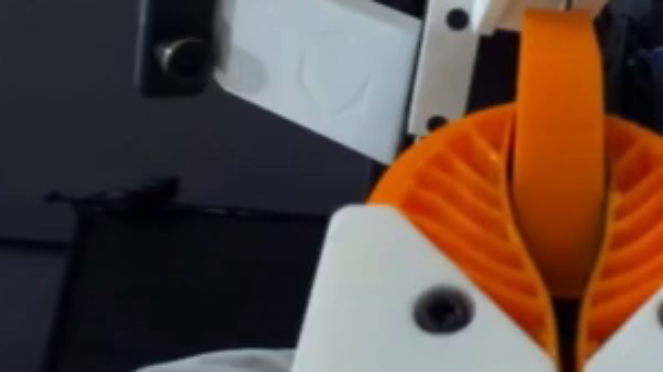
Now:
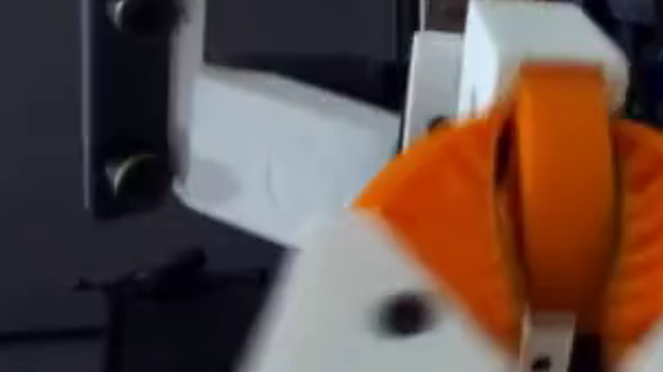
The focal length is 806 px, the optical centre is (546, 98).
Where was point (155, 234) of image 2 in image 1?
[132, 160]
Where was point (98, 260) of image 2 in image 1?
[71, 178]
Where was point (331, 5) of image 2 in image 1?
out of view
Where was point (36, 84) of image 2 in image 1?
out of view
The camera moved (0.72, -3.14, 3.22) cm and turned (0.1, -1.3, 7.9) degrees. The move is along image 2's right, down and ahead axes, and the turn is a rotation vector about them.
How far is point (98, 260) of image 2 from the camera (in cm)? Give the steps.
Same point in image 1: (71, 178)
Lens distortion: small
With the camera's turn undone = (71, 178) rotated by (-0.1, 1.3, -7.9) degrees = (110, 241)
Parallax in y = 241 - 260 = -19 px
Pixels from centre = 241 - 98 = 143 px
Depth = (focal length * move down - pixels from centre * move ahead) / parallax = (806 * (-3.14) - 143 * 3.22) / (-19) = (-2530.84 - 460.46) / (-19) = -2991.3 / (-19) = 157.4 cm
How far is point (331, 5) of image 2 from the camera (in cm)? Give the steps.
Same point in image 1: out of view, so can't triangulate
Depth by eye ≈ 193.8 cm
